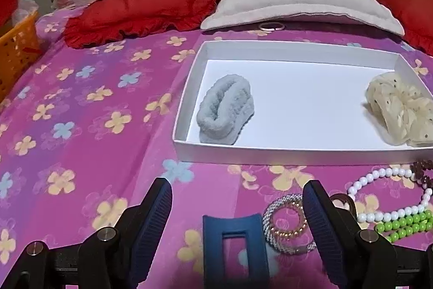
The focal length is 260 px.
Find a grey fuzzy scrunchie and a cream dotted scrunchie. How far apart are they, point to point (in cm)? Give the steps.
Grey fuzzy scrunchie: at (225, 108), depth ≈ 26.1 cm
Cream dotted scrunchie: at (406, 108), depth ≈ 27.6 cm
Difference in the image plane ≈ 22.5 cm
Depth difference = 27.6 - 26.1 = 1.5 cm
Total distance = √(difference in the image plane² + depth difference²) = √(22.5² + 1.5²) = 22.5 cm
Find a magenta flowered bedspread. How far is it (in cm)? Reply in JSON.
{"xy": [71, 151], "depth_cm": 28.0}
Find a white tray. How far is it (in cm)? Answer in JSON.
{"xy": [193, 148], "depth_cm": 25.0}
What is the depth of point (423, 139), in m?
0.26
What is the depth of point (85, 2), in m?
0.70
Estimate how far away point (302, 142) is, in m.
0.28
